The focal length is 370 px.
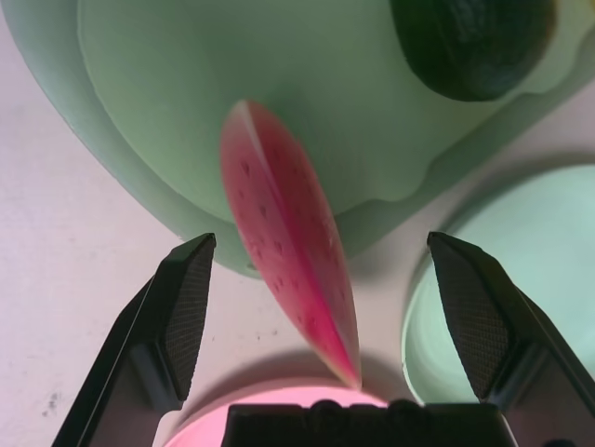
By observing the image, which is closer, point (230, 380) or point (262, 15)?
point (262, 15)

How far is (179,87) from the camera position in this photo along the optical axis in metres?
0.178

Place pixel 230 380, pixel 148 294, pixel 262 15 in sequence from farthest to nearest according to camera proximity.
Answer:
pixel 230 380 > pixel 262 15 > pixel 148 294

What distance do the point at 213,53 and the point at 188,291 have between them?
0.413ft

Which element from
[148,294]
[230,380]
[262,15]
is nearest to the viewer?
[148,294]

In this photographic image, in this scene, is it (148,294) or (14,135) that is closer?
(148,294)

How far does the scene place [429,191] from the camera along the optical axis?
0.213 meters

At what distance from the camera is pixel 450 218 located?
221 millimetres

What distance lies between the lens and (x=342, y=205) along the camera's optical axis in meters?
0.209

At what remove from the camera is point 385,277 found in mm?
229

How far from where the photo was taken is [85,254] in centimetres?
19.5

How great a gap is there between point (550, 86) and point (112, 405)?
0.246m

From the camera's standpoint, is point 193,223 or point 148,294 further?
point 193,223

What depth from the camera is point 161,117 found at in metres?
0.182

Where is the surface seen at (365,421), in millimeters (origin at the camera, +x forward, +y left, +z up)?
(60, -12, -33)

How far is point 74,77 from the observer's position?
0.171m

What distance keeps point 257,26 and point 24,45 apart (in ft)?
0.348

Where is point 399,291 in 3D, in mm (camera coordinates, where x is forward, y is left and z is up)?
(235, -69, -43)

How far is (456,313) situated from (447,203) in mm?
126

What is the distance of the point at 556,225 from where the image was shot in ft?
0.749

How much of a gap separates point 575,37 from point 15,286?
1.061 feet

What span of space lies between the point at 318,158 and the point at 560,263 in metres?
0.180

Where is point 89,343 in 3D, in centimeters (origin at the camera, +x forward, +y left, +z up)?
(21.0, 11.7, -6.9)
